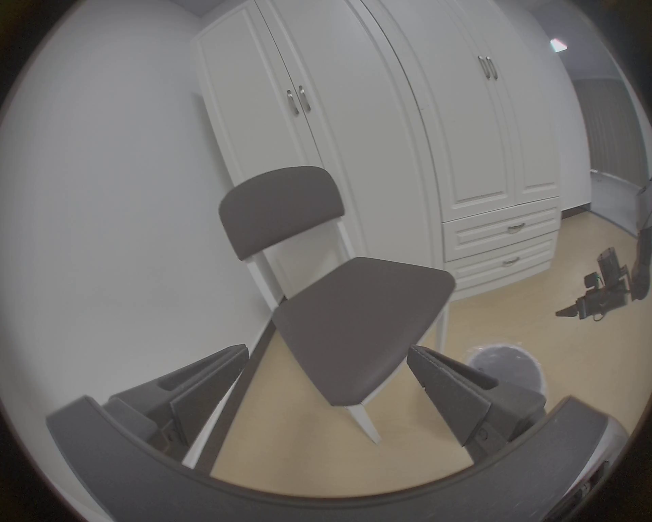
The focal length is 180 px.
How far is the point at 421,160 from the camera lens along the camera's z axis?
0.539 m

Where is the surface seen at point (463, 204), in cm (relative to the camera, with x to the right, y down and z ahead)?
(55.6, -22.9, 57.5)

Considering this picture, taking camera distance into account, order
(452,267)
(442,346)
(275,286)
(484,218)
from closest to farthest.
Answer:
(442,346), (484,218), (452,267), (275,286)

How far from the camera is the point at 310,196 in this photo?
0.528m

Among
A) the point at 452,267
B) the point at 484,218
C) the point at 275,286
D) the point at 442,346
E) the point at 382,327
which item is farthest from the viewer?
the point at 275,286

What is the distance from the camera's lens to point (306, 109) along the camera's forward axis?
0.517 metres

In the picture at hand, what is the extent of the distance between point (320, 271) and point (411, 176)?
0.548 metres

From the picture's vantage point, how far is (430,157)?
52.7 centimetres

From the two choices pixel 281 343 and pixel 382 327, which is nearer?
pixel 382 327

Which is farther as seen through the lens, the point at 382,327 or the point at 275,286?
the point at 275,286

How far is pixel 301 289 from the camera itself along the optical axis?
873 millimetres

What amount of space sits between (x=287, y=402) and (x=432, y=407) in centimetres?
56.3

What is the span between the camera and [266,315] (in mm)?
1032

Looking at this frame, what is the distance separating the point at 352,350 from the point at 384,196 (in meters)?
0.553

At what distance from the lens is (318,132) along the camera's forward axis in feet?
1.811

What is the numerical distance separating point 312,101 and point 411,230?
62.6 centimetres

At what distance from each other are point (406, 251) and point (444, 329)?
1.195 feet

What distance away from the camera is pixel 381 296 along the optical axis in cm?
39.4

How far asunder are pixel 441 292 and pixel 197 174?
110.2 cm

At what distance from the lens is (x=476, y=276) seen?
698 millimetres

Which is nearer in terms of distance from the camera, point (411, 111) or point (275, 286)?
point (411, 111)

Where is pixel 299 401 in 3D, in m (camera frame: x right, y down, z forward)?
(-0.109, 0.582, 0.606)

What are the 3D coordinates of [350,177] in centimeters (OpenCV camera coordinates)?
(9.2, -31.1, 61.2)
